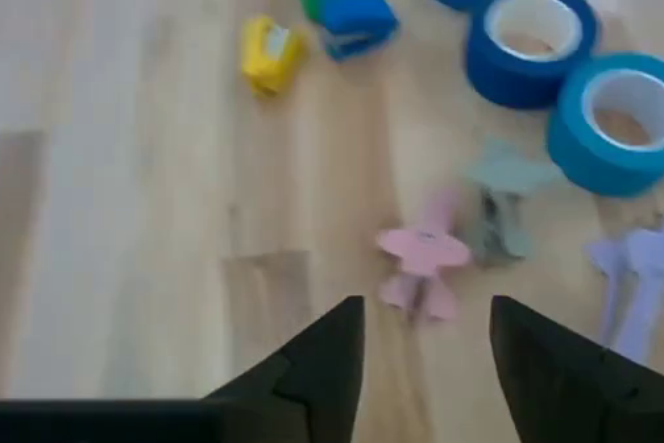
Is it necessary for the small yellow stapler to move right to become aligned with the motionless gripper? True or false?
True
Using the small yellow stapler as the anchor, say whether the pink staple remover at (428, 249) is right or left of it in the image.
right
Is the small yellow stapler down or up from the pink staple remover as it appears in the image?
up
